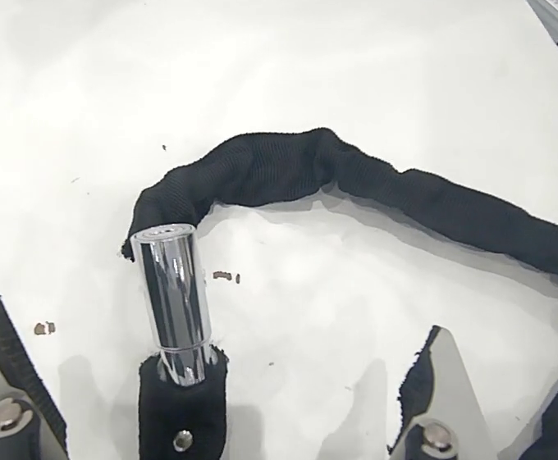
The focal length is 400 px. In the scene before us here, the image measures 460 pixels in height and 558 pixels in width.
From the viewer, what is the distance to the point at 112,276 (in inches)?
6.46

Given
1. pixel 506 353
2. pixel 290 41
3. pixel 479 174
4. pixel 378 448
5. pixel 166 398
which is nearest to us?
pixel 166 398

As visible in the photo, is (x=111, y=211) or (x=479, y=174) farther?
(x=479, y=174)

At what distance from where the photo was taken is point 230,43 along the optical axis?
24.3cm

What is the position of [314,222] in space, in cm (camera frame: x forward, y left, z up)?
(18.6, -1.6, 0.3)

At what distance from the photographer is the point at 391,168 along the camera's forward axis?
18.3 cm

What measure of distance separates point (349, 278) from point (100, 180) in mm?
126

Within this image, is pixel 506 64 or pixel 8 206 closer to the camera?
pixel 8 206

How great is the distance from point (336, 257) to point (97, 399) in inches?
4.57

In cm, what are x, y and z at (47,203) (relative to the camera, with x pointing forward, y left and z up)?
(18.1, 11.1, 1.4)

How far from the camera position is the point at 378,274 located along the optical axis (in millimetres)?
175

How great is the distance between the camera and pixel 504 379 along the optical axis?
15.5cm

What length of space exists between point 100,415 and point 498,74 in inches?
10.43

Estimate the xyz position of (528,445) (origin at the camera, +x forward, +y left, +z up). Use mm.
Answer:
(143, -95, -80)

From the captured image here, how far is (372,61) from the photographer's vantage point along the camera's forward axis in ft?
0.79

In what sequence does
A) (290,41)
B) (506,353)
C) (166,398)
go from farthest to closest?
(290,41) → (506,353) → (166,398)

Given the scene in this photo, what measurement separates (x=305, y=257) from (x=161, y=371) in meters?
0.09

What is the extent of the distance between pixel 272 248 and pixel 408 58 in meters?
0.14

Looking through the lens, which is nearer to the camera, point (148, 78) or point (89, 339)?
point (89, 339)

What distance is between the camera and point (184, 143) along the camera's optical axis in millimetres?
204

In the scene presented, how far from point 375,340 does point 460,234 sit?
57 mm

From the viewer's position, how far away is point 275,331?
0.16 meters

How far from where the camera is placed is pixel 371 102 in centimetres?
22.6
